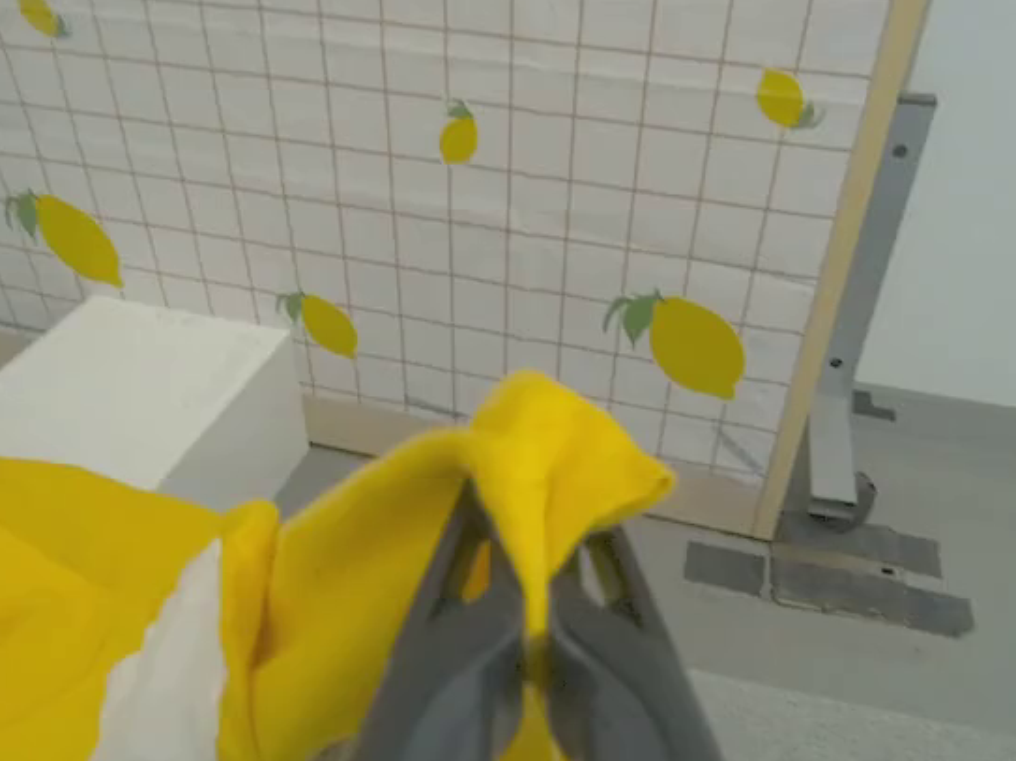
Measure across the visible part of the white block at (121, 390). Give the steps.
Real size ≈ 27.3 cm
Opposite edges: (7, 364), (304, 432)
Size in pixels = sqrt((304 - 7)^2 + (432 - 364)^2) = 305 px
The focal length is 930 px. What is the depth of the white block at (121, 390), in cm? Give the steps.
Distance from the camera = focal length * real size / size in pixels = 930 * 27.3 / 305 = 83.2 cm
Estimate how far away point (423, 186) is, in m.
0.742
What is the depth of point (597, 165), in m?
0.691
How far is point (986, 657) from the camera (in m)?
0.764
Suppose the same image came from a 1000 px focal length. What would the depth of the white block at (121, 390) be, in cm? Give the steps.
Distance from the camera = focal length * real size / size in pixels = 1000 * 27.3 / 305 = 89.5 cm
